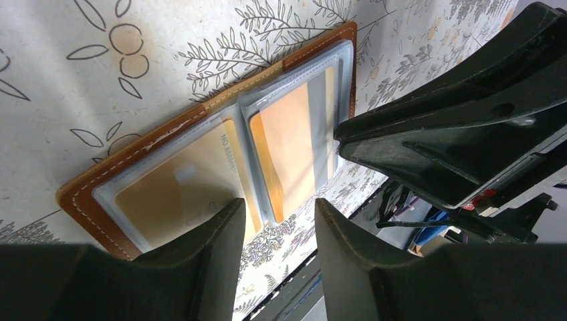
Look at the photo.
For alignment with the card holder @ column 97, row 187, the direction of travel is left.
